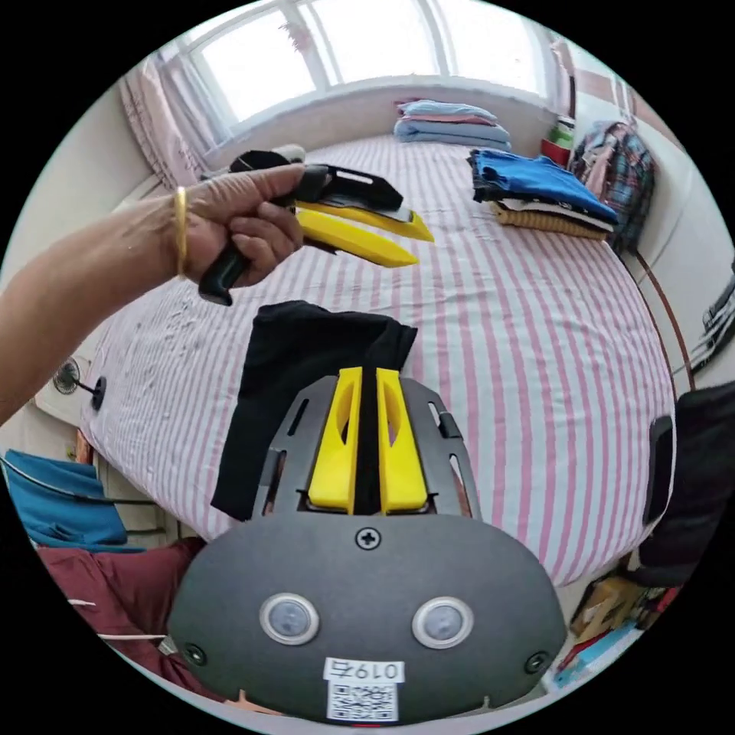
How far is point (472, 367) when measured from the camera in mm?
294

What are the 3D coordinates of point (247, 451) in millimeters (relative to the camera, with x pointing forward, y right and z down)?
(292, -193, 123)

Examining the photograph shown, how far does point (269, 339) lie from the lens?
362 mm

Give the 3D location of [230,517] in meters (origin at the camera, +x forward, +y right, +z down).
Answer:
(0.264, -0.234, 0.242)

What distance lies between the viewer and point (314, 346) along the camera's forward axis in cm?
34.1

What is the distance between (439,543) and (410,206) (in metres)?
0.678

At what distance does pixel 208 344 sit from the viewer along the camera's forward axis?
0.435m

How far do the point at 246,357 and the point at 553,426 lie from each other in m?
0.515

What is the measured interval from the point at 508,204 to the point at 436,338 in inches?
15.38

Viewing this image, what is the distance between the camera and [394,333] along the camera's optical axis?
1.015 feet

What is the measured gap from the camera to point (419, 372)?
1.018 feet

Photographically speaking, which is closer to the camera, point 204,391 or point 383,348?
point 383,348

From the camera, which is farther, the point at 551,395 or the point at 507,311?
the point at 507,311

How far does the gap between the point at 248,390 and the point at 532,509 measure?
0.470 metres

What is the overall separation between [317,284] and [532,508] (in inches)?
21.29

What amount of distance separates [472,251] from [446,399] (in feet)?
1.064

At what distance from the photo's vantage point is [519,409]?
0.254 m

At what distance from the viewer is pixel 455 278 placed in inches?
14.20

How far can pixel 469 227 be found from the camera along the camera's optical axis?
41.5 centimetres

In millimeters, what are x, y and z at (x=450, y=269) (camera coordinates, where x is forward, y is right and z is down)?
(371, 155, -201)

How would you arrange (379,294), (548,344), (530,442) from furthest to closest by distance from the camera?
(379,294)
(548,344)
(530,442)

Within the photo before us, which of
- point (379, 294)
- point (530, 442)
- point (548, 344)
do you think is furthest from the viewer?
point (379, 294)

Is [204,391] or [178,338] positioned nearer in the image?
[204,391]
